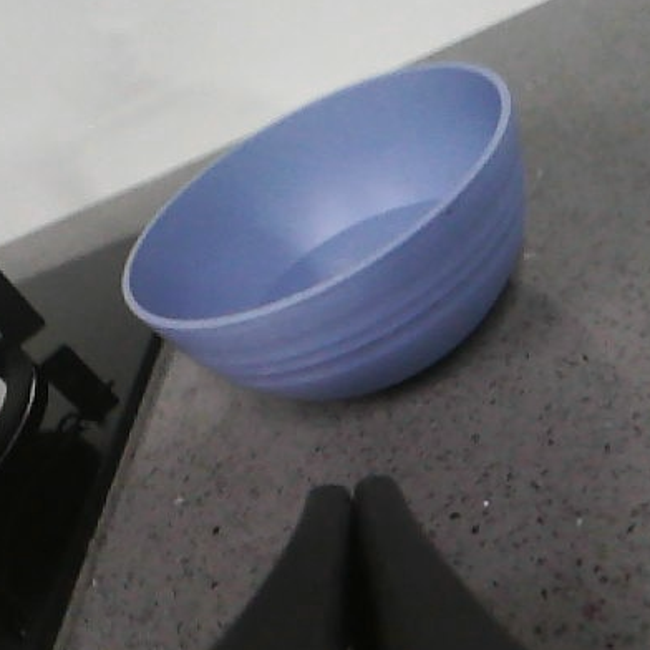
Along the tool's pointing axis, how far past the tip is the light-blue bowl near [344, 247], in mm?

around 241mm

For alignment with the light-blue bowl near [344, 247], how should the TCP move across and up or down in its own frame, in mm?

left 2mm; down 22mm

